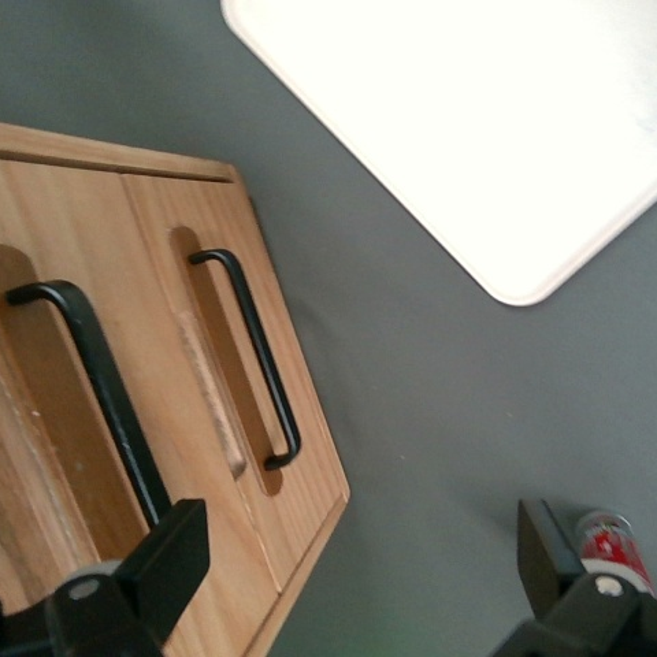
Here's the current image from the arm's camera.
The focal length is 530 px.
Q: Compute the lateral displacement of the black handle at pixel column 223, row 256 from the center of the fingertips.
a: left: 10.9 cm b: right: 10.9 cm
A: a
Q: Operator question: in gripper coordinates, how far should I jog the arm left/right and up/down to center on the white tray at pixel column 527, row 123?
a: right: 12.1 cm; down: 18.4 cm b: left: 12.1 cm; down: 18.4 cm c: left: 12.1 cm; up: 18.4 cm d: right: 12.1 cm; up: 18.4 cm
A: d
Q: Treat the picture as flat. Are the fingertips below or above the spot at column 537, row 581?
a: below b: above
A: b
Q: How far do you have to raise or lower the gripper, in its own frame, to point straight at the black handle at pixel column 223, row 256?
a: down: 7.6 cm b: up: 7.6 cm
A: b
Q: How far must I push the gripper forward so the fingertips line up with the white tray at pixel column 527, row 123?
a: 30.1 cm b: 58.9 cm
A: a
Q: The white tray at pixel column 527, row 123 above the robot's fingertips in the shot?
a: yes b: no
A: a
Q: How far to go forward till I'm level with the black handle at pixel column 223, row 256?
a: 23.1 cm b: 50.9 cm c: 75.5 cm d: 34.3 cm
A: a
